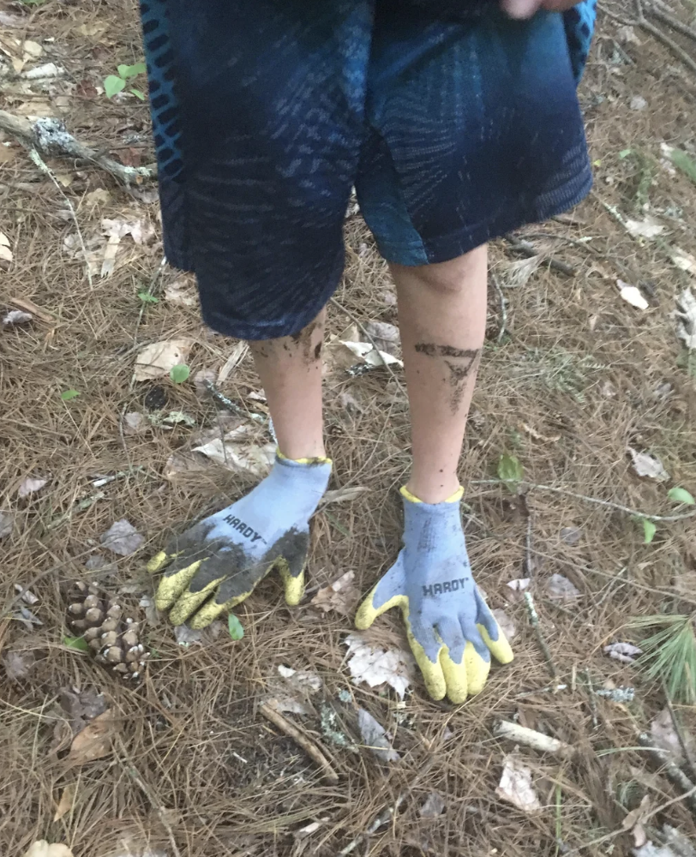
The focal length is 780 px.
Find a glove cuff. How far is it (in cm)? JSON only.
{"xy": [418, 500], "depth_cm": 82.4}
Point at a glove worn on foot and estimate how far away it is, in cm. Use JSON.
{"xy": [440, 602], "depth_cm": 82.0}
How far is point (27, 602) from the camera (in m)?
0.814
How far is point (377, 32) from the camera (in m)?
0.529
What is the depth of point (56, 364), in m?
0.980
